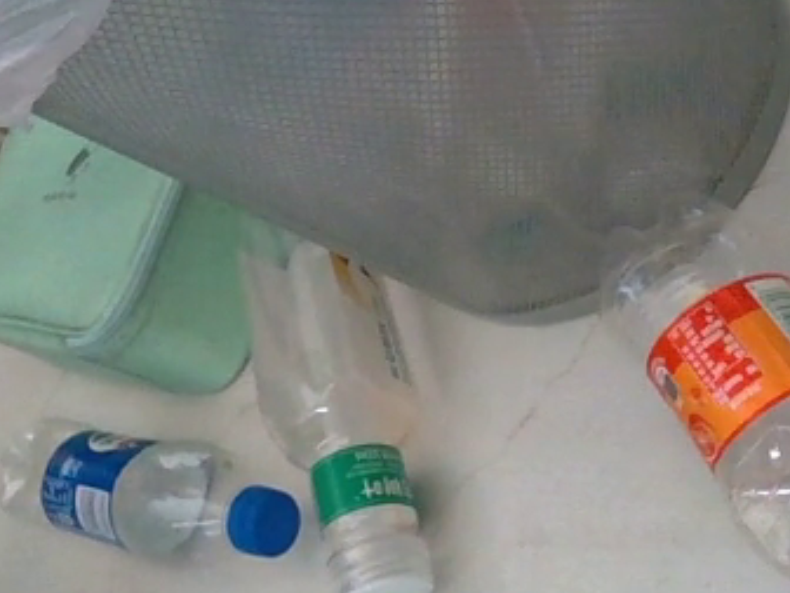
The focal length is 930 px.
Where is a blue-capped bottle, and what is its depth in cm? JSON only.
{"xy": [146, 497], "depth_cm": 45.8}
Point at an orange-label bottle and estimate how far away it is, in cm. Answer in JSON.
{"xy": [748, 344], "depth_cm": 27.3}
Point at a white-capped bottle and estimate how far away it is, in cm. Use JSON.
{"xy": [342, 408], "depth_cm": 38.8}
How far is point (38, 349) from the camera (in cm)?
53.5
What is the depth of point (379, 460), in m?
0.379
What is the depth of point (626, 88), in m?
0.288
